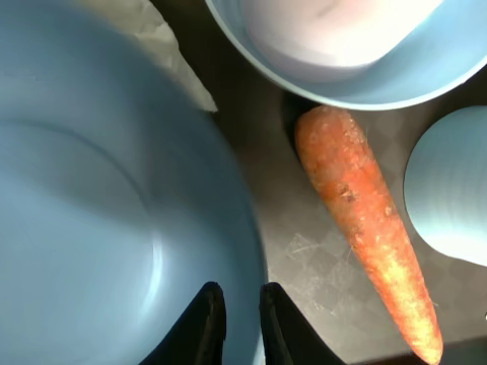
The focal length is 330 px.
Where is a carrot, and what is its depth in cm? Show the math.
Position in the image: (334, 151)
Edge pixels: (352, 247), (402, 224)
Span in pixels = sqrt((402 - 352)^2 + (247 - 224)^2) = 55 px
True span ≈ 2.3 cm
Depth = focal length * true span / span in pixels = 330 * 2.3 / 55 = 13.8 cm
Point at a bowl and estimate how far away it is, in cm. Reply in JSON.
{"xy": [463, 34], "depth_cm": 11.6}
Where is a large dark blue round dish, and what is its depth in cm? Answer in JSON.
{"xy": [81, 211], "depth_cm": 14.8}
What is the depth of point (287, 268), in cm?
16.3
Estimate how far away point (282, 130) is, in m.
0.156
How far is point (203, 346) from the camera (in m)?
0.065
